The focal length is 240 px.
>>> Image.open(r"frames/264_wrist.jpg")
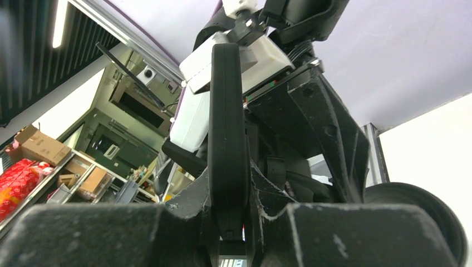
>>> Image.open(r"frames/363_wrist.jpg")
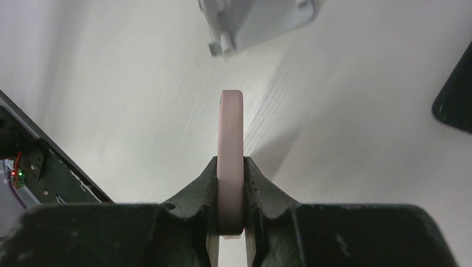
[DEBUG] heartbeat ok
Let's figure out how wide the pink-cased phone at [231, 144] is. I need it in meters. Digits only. 0.012
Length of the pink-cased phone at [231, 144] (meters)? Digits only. 0.069
